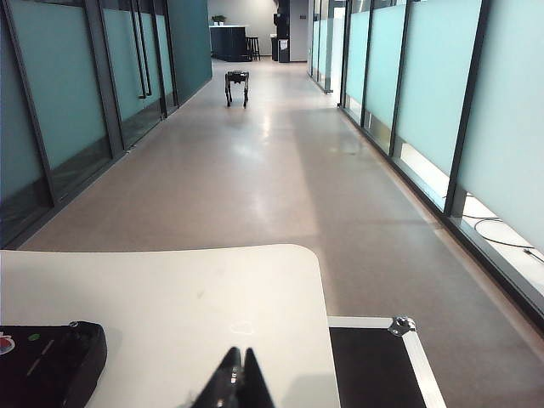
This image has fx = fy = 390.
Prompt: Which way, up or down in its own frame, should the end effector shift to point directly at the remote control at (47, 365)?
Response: Shift down.

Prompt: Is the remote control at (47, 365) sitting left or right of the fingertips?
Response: left

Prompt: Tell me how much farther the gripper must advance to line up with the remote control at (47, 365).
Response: 160 millimetres from the fingertips.

